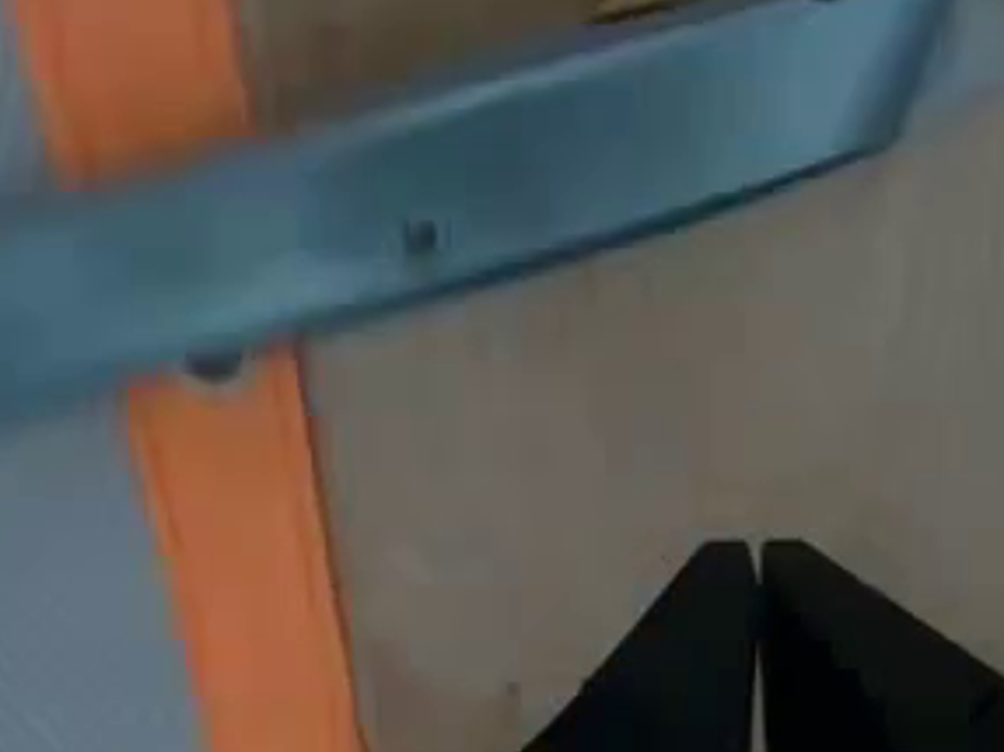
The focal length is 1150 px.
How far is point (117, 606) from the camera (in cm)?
17.1
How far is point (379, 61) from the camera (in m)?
0.14
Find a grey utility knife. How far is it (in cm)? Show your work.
Pixel: (428, 201)
Edges: (419, 85), (479, 290)
Size in pixels = √((479 − 419)² + (290 − 85)²) = 214 px
Physical size ≈ 2.8 cm
Distance = focal length × physical size / size in pixels = 1150 × 2.8 / 214 = 15.0 cm
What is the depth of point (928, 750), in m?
0.07
